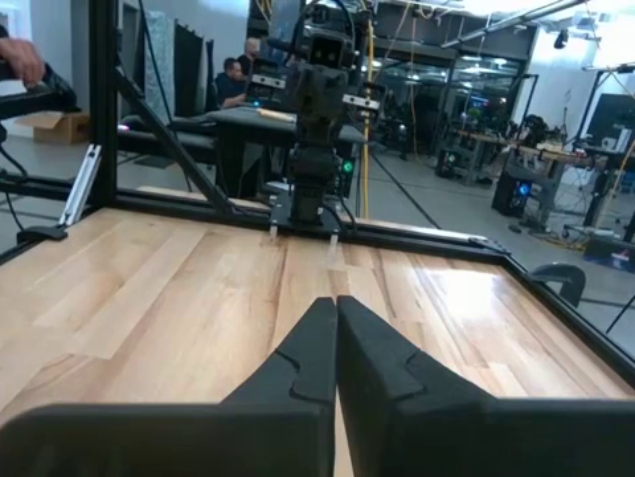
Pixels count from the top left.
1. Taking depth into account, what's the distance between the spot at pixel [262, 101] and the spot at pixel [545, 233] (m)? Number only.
4.703
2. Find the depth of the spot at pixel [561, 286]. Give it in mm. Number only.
696
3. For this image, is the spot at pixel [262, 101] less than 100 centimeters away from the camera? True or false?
True
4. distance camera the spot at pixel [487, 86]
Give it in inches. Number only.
225.1
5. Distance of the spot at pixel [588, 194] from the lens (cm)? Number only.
475.8
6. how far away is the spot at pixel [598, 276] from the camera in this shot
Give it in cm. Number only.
367.1
